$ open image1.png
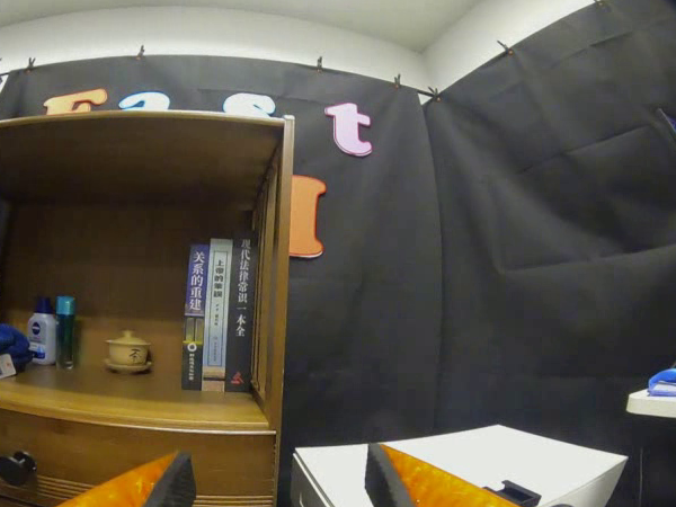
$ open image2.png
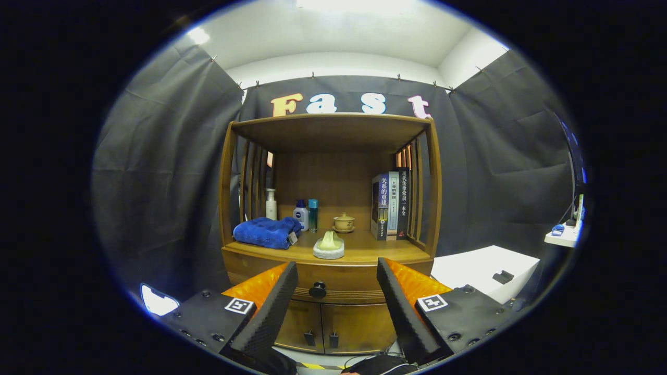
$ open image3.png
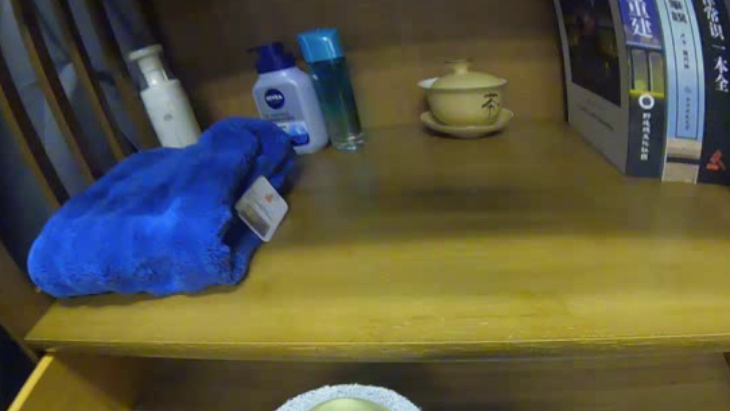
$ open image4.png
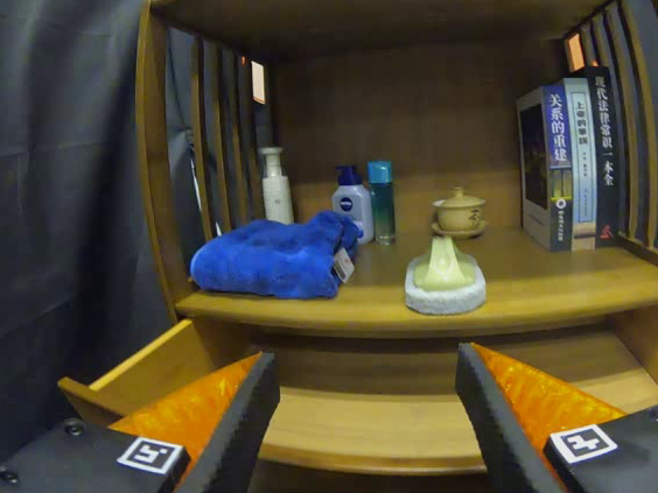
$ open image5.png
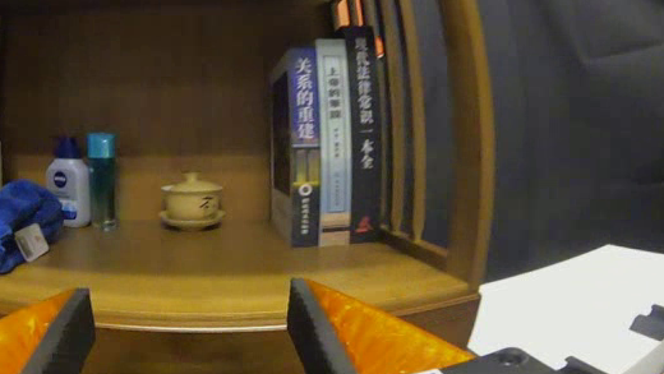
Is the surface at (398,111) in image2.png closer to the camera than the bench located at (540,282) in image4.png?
no
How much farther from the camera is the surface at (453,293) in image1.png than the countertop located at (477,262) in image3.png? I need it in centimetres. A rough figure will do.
106 centimeters
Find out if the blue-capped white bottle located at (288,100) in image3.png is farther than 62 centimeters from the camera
no
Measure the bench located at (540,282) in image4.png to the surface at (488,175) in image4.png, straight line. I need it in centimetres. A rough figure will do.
34 centimeters
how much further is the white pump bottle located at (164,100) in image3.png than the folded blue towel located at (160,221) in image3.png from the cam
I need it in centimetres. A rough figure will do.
20 centimeters
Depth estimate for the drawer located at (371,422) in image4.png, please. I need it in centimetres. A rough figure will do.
36 centimeters
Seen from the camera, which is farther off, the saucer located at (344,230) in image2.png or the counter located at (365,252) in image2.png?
the saucer
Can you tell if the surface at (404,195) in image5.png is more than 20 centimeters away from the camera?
yes
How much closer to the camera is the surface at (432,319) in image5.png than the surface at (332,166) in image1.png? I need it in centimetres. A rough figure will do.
99 centimeters
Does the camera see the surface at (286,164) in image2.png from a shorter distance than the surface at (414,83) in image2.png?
yes
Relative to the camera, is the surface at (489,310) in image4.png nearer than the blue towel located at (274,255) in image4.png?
yes
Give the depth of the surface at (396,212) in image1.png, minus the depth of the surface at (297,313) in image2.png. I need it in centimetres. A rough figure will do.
96 centimeters
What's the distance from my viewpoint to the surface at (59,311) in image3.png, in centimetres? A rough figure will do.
27 centimeters
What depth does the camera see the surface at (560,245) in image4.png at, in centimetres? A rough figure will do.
46 centimeters
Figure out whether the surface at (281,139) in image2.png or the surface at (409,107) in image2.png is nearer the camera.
the surface at (281,139) in image2.png
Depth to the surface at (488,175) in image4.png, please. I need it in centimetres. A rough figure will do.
64 centimeters
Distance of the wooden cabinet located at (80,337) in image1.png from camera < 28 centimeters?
no
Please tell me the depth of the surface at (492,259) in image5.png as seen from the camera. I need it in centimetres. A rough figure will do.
119 centimeters
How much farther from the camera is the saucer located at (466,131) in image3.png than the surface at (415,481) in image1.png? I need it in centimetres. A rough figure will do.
33 centimeters
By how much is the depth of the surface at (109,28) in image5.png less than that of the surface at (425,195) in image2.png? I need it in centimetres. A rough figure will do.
47 centimeters
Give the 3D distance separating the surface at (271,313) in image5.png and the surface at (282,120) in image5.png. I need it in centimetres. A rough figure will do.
31 centimeters
